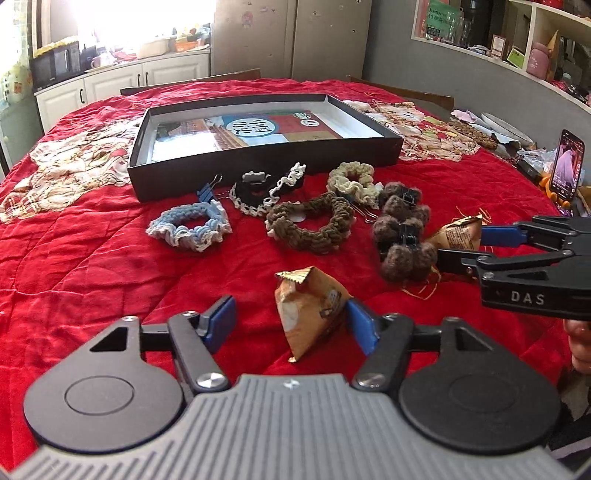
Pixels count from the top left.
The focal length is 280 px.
[request] Of the two, the shallow black box at (209, 165) and pixel (376, 142), which one is farther back?
[reply] Pixel (376, 142) is the farther one.
[request] Is it more than 3 centimetres from the camera to pixel (462, 357)? Yes or no?
[reply] Yes.
[request] Does the blue binder clip at (207, 192) fall at a range of less than 46 centimetres from the camera? Yes or no?
[reply] Yes.
[request] Relative to pixel (123, 180), how far back does pixel (110, 53) sit?
[reply] by 103.4 centimetres
[request] I'd like to know the distance between the blue binder clip at (207, 192) and the shallow black box at (209, 165).
[reply] Approximately 2.7 centimetres.
[request] Less than 40 centimetres from the camera: is that where pixel (252, 314) is? Yes or no?
[reply] Yes.
[request] Pixel (139, 67) is it farther from camera than pixel (257, 345)? Yes or no?
[reply] Yes.
